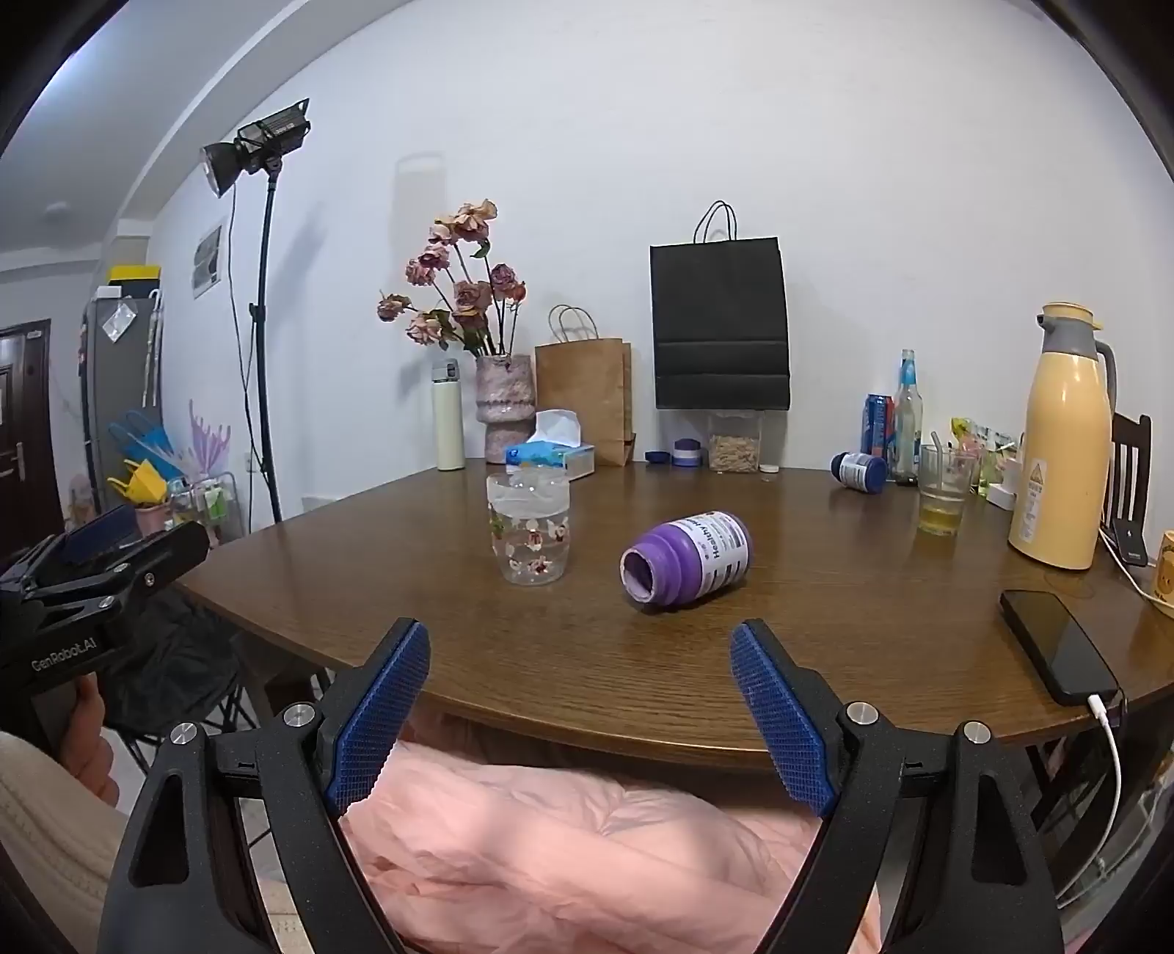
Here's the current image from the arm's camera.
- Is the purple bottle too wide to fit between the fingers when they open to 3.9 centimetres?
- Yes.
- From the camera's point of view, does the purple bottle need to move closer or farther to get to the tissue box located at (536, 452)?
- Farther.
